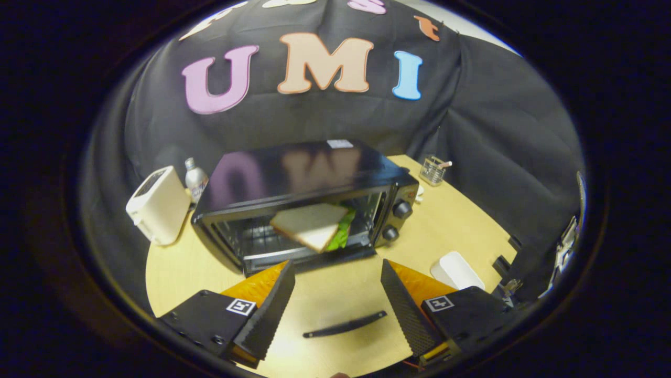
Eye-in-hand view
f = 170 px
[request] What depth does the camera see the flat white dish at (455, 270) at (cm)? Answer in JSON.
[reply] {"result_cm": 25.5}
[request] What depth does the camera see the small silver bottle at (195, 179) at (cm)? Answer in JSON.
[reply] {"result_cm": 31.1}
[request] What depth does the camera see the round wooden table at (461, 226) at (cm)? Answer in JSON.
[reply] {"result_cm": 42.4}
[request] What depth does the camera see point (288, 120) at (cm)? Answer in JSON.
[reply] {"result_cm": 55.7}
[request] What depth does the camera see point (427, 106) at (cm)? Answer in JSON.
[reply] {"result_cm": 68.2}
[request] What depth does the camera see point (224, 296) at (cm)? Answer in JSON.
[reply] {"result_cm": 6.3}
